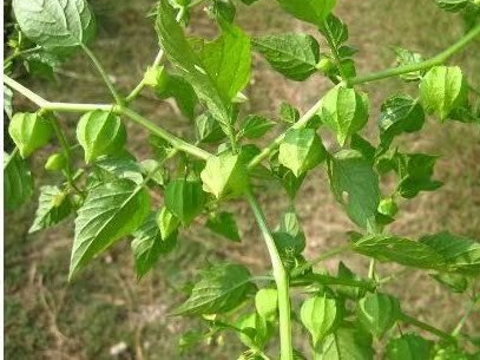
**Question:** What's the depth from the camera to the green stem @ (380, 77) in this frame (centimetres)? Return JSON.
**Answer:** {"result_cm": 61.7}

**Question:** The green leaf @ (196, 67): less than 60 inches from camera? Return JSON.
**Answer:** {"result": true}

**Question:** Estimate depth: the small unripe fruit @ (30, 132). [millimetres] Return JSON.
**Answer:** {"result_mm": 667}

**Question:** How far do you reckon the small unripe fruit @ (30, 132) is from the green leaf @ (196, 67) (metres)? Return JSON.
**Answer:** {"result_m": 0.127}

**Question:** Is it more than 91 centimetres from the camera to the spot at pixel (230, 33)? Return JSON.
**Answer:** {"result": false}

